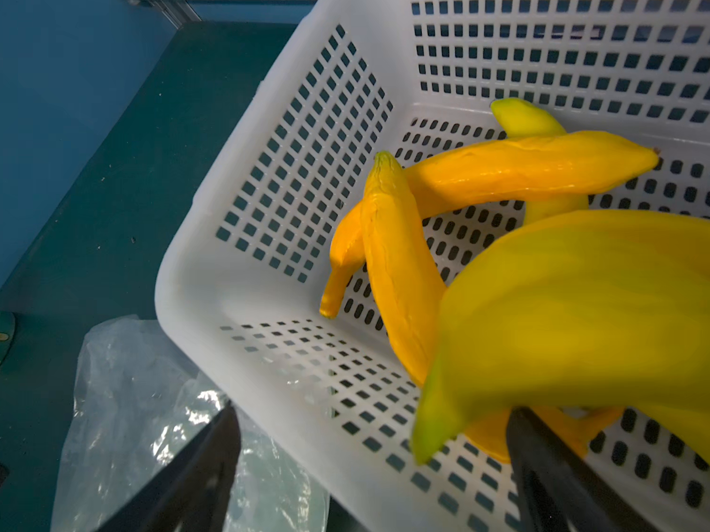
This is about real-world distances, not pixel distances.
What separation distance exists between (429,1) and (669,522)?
29.1 centimetres

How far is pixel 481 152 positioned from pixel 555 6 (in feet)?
0.309

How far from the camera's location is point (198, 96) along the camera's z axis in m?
0.439

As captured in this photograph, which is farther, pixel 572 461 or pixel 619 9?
pixel 619 9

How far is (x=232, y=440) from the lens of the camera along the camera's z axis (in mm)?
97

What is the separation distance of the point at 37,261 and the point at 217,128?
329 mm

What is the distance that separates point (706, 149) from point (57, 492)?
557mm

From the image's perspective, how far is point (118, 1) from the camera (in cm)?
47.1

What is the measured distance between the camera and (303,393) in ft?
0.454

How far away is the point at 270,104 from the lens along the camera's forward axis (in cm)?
19.8

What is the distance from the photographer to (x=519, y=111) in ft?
0.655

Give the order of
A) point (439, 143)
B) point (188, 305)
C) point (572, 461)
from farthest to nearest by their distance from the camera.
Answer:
point (439, 143)
point (188, 305)
point (572, 461)

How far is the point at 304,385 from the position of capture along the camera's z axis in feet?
0.469

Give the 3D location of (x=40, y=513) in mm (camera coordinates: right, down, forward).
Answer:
(-284, 208, 307)

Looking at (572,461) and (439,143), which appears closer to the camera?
(572,461)

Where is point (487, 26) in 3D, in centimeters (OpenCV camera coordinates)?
(8.7, -14.6, 19.9)

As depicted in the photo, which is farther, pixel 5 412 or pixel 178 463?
pixel 5 412

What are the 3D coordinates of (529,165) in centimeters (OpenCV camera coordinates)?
(8.8, -4.7, 15.5)

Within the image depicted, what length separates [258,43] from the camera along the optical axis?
42.4cm

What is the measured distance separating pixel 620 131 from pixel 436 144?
12.3cm

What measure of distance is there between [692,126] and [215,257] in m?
0.291

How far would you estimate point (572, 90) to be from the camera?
19.7 cm

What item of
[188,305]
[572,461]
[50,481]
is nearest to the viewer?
[572,461]
